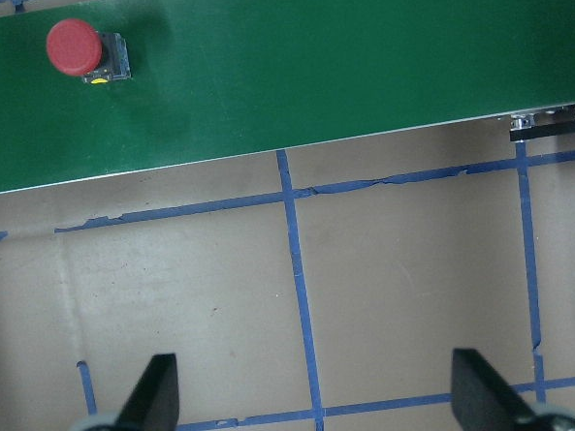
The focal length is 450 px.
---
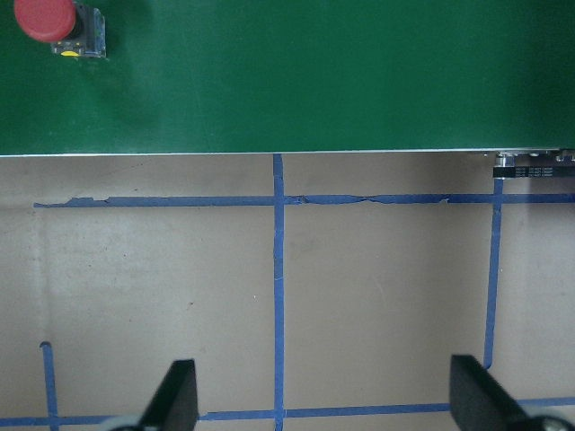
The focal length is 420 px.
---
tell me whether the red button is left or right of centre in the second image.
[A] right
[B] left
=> [B] left
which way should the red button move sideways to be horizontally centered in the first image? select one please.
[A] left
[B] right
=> [B] right
